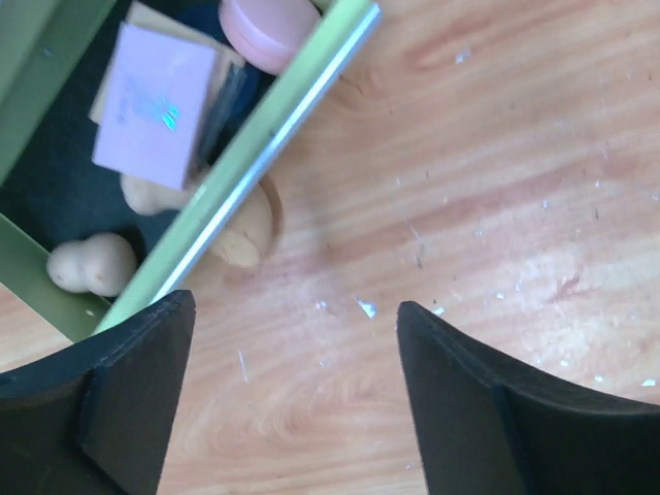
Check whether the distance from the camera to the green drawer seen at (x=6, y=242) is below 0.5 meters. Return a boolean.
true
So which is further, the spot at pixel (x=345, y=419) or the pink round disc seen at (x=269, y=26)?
the spot at pixel (x=345, y=419)
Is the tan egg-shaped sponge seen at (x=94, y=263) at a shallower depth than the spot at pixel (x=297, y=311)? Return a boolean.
true
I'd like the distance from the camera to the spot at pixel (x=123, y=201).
~0.280 meters
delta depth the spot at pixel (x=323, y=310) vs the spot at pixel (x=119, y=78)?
~0.066 meters
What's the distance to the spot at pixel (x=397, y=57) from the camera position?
~0.268 meters
